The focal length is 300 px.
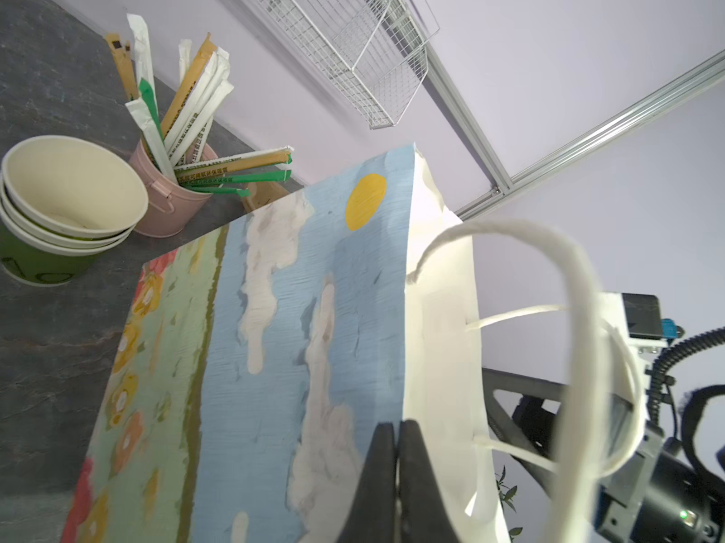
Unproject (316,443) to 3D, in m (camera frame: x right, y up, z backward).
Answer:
(-0.016, -0.057, -0.112)

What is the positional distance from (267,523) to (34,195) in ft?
1.07

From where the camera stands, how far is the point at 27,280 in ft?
1.11

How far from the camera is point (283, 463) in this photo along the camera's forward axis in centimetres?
12.0

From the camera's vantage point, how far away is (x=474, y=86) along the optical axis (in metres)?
0.62

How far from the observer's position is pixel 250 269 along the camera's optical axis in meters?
0.17

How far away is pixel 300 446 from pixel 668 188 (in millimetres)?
860

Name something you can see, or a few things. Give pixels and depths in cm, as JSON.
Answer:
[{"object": "straw wrappers", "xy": [232, 166], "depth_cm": 42.6}]

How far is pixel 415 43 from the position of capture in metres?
0.54

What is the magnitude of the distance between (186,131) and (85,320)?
0.770ft

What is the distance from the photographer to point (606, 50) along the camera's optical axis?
568 millimetres

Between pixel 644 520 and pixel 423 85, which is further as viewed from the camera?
pixel 423 85

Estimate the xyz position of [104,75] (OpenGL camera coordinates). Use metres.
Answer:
(-0.391, 0.280, -0.502)

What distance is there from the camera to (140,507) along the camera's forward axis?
0.18m

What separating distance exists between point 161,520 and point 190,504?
28 mm

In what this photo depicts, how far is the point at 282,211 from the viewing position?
0.17 metres

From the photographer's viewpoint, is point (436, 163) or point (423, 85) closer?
point (423, 85)

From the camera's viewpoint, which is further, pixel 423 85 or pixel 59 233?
pixel 423 85
